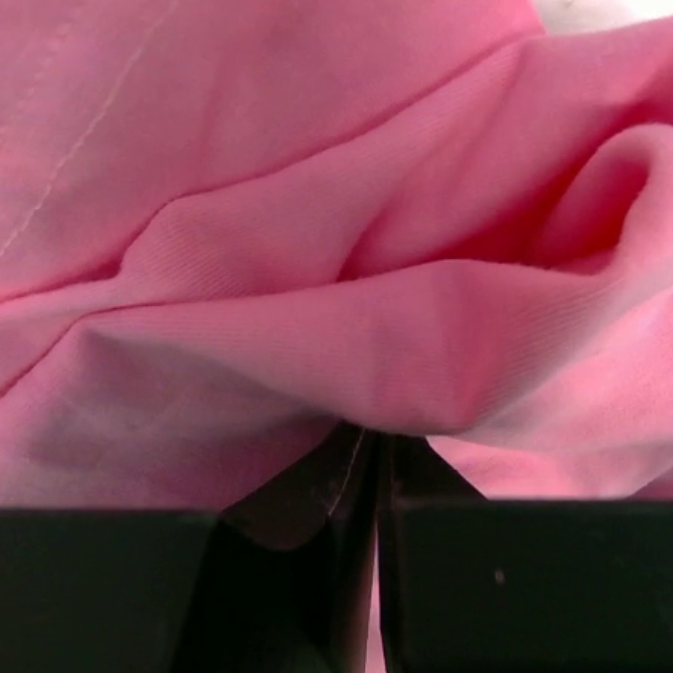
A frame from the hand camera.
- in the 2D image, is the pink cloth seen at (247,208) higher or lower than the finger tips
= higher
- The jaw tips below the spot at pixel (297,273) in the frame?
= yes
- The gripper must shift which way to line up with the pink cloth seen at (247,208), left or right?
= left
